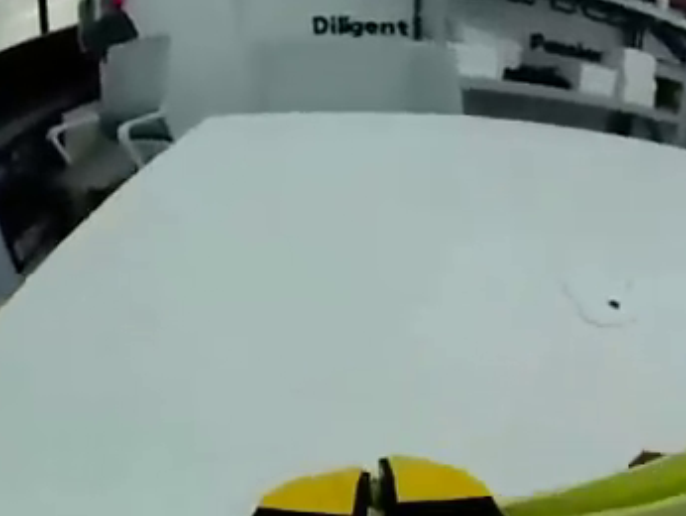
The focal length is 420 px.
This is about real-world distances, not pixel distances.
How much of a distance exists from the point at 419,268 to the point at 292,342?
117mm

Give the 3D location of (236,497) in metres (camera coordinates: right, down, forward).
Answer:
(-0.046, 0.102, 0.156)

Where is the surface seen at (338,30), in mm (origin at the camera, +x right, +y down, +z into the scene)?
(-34, -1282, 2132)

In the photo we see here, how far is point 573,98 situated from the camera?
5.522 ft

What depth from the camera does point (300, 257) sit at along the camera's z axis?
1.061 feet

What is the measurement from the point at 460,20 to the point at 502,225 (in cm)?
224.3

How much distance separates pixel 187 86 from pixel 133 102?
1.711 feet

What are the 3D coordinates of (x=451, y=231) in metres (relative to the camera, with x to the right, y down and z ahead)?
(0.094, -0.024, 0.359)

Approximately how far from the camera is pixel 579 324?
0.814 feet

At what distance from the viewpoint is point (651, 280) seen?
29.0 cm

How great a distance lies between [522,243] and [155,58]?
5.879ft

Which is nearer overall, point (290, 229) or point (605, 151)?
point (290, 229)

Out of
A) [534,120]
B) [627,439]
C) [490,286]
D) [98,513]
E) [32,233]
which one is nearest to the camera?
[98,513]

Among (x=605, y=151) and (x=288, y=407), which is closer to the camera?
(x=288, y=407)

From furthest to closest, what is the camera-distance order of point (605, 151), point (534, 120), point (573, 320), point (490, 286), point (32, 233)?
point (534, 120)
point (32, 233)
point (605, 151)
point (490, 286)
point (573, 320)

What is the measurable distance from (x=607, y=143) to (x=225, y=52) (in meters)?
2.002

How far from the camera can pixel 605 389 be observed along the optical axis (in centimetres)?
19.8

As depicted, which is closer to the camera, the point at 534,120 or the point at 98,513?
the point at 98,513

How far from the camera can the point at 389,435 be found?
18.6 cm

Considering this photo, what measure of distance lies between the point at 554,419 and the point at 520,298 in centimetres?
10.5

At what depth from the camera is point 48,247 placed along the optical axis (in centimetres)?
167.3

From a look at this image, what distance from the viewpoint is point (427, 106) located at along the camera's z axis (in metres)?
0.869

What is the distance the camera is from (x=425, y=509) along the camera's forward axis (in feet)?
0.258
